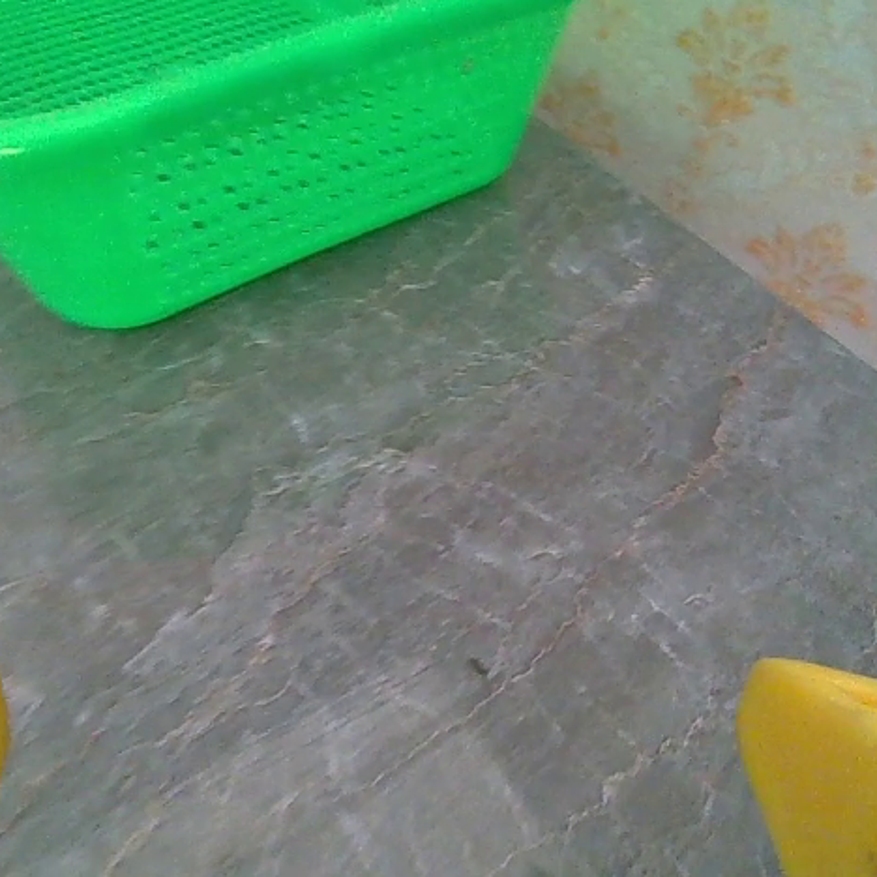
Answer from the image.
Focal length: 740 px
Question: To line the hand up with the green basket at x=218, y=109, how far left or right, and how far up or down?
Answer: 0.037 m to the left; 0.063 m up

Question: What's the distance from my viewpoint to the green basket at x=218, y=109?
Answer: 0.174 m

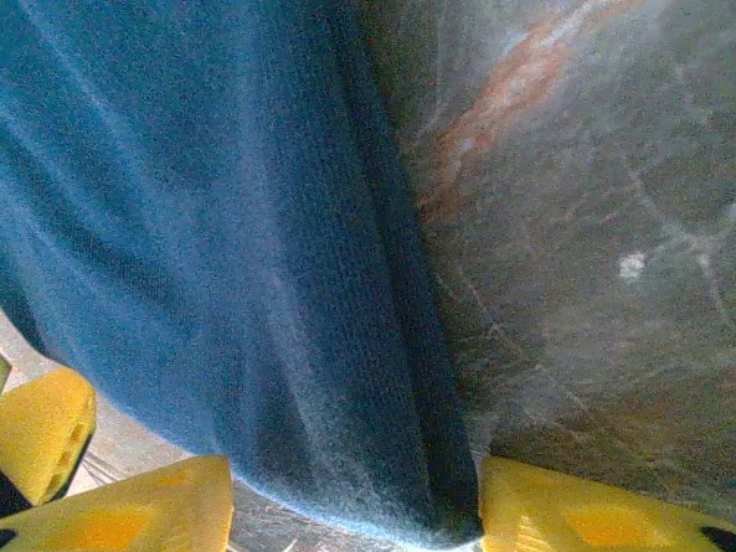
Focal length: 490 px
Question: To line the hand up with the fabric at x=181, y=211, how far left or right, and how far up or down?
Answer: 0.033 m to the left; 0.046 m up

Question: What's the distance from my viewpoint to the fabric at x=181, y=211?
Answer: 0.092 m

